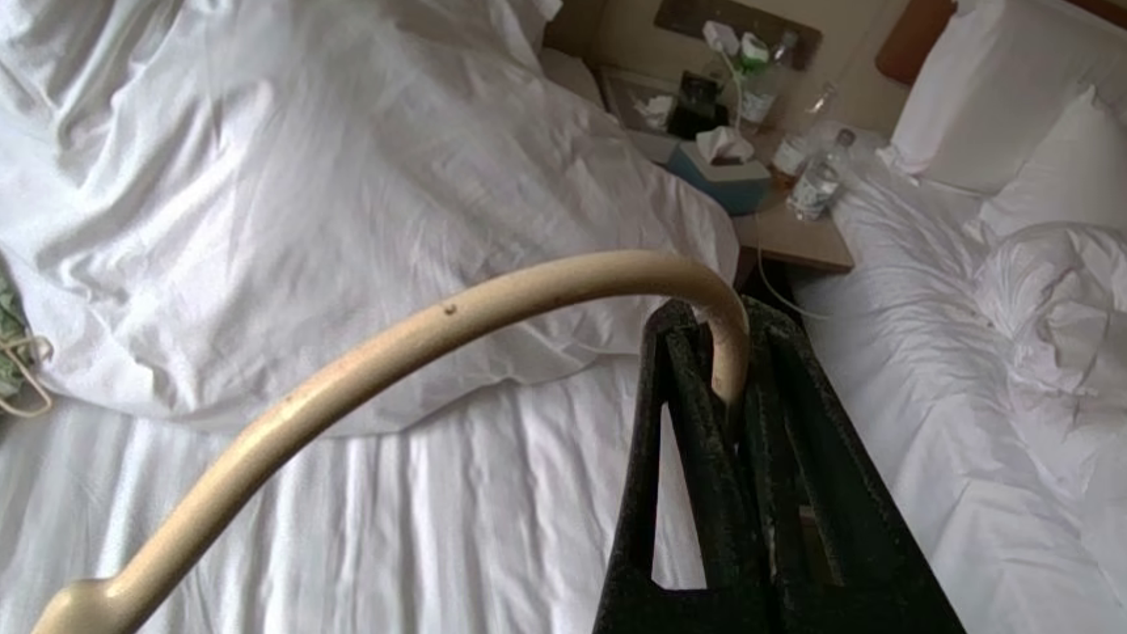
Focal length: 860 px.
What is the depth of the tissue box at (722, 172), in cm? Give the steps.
True size: about 18.4 cm
Opposite edges: (682, 143), (762, 201)
Apparent size = sqrt((762 - 682)^2 + (201 - 143)^2) = 99 px
Distance from the camera = focal length * true size / apparent size = 860 * 18.4 / 99 = 159.8 cm
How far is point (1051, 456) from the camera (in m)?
1.234
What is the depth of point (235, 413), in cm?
77.7
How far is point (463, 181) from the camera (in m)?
0.826
